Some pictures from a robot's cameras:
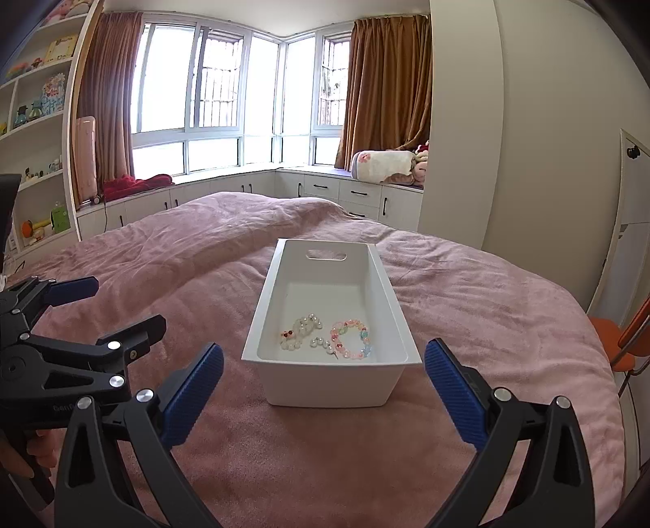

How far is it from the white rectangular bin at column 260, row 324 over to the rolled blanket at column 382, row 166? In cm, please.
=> 159.3
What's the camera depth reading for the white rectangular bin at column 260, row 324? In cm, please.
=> 27.1
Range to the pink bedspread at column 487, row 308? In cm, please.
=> 44.0
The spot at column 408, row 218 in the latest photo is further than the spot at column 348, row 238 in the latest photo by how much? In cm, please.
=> 89.8
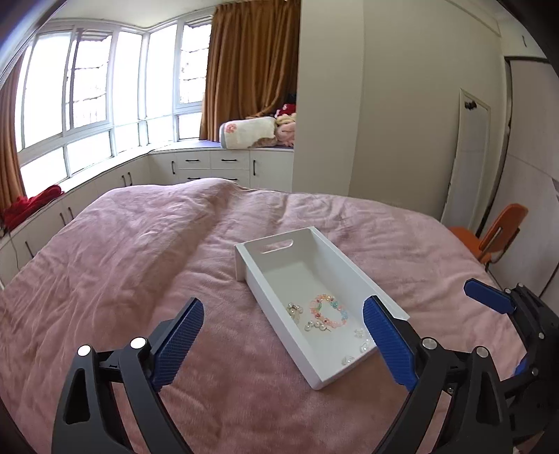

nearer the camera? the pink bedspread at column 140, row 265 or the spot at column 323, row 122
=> pink bedspread at column 140, row 265
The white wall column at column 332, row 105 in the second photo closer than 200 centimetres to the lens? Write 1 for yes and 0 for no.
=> 1
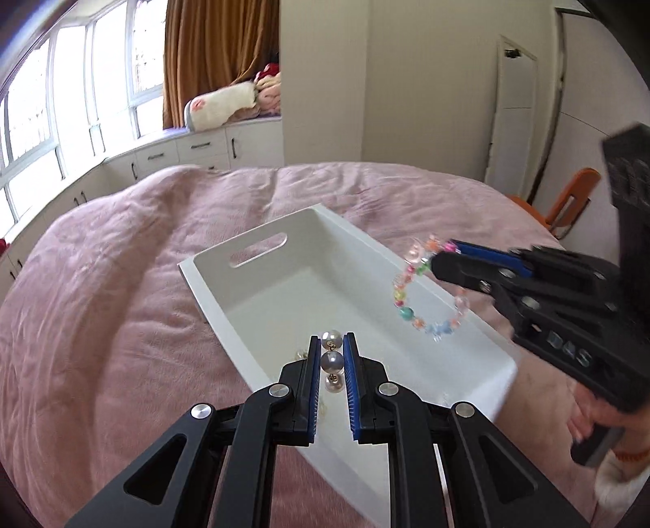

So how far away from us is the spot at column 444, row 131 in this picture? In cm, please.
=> 107.3
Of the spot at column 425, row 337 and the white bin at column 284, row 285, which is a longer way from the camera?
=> white bin at column 284, row 285
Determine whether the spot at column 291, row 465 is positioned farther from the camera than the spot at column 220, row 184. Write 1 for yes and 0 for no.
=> 0
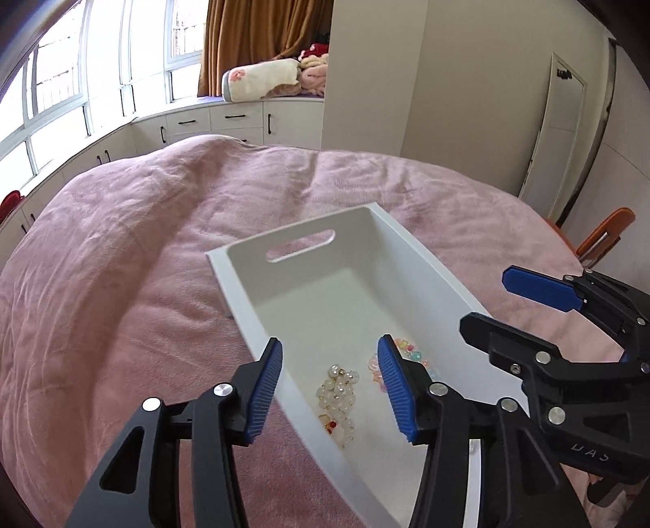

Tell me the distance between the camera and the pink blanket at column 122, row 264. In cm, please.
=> 25.0
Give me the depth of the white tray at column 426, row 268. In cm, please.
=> 22.0
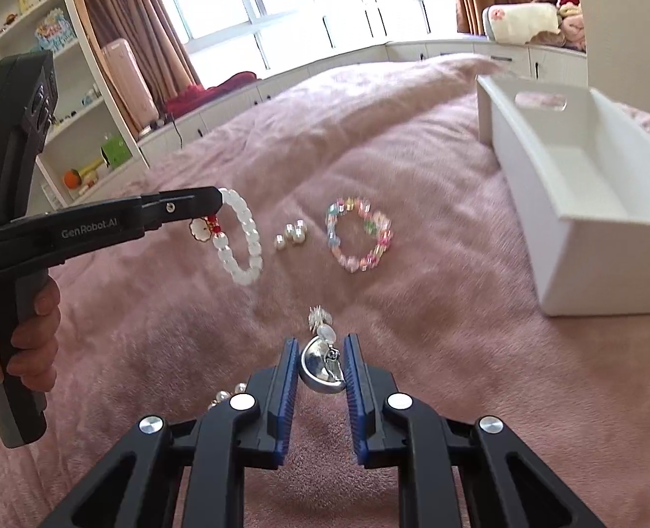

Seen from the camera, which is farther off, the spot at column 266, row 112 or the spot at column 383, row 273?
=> spot at column 266, row 112
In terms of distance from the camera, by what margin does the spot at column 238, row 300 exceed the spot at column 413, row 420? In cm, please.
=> 19.9
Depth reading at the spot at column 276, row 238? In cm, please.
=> 29.5
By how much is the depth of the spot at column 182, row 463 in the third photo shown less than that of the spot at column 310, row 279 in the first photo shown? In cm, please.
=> 47.3
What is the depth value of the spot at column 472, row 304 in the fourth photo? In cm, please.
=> 19.0
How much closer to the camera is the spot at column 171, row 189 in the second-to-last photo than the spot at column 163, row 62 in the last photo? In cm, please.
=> 93.1
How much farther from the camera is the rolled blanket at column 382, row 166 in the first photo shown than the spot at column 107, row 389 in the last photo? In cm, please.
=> 136.1
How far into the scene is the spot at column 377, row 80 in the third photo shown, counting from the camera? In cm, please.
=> 85.7
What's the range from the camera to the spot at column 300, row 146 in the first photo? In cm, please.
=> 268.4
